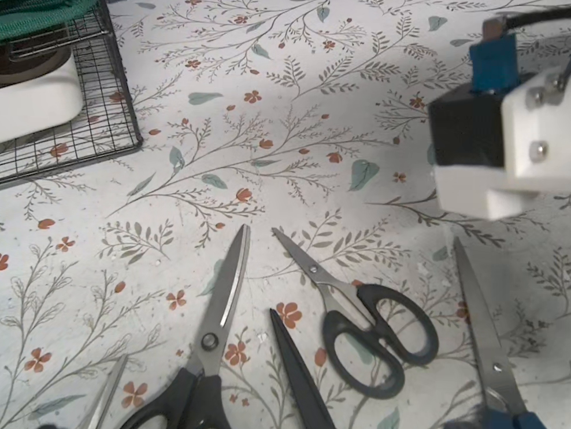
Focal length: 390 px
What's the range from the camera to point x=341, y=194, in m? 0.284
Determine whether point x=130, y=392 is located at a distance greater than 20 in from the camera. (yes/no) No
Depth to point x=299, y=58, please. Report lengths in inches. 15.3
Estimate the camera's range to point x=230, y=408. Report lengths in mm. 198
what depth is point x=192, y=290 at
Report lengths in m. 0.237
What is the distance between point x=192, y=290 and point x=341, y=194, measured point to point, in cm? 12.3
